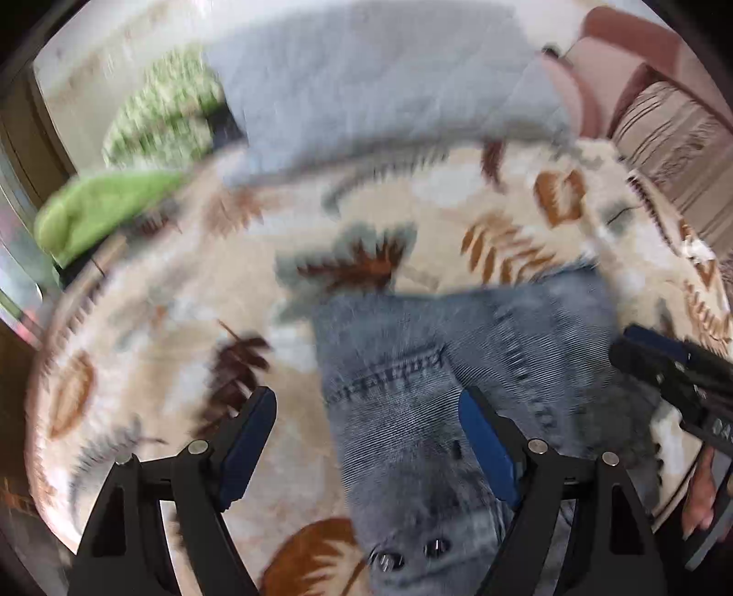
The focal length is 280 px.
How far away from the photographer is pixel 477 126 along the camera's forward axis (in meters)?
0.356

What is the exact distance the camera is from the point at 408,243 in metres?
0.278

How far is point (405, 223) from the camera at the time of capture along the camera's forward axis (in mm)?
296

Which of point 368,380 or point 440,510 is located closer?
point 440,510

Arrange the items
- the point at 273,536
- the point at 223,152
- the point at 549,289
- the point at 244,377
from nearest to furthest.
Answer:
the point at 273,536
the point at 549,289
the point at 244,377
the point at 223,152

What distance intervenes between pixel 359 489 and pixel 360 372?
0.217 feet

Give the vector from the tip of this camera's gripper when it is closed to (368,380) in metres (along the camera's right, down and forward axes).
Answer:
(0.002, 0.002, 0.025)

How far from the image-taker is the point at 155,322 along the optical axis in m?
0.251

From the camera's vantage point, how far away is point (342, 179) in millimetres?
363

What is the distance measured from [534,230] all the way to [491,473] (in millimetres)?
297

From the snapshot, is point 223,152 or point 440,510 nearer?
point 440,510

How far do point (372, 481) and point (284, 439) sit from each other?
0.079m

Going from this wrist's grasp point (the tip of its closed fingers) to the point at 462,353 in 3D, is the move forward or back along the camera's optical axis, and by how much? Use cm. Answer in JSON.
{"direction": "forward", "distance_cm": 2.7}

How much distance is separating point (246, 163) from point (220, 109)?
195 millimetres

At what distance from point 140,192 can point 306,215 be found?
34.0cm

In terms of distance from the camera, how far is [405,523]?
4.35 inches

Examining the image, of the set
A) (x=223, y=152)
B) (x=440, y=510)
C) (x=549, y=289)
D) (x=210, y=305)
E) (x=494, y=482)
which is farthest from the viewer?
(x=223, y=152)

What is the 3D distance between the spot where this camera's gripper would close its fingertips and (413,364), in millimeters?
39

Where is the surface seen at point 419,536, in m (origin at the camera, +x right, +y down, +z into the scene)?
(0.026, 0.108, 0.105)

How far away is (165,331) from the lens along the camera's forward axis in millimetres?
240

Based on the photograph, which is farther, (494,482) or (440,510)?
(440,510)

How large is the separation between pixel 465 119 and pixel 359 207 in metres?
0.243

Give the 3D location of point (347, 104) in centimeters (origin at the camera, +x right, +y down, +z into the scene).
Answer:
(-2.7, -30.7, 32.5)

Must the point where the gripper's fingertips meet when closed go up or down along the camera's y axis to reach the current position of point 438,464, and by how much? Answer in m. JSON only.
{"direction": "down", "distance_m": 0.043}

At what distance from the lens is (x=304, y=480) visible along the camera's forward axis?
0.534 ft

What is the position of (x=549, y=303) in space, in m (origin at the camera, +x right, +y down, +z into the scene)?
(0.123, -0.008, 0.160)

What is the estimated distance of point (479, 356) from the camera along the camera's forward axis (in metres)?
0.155
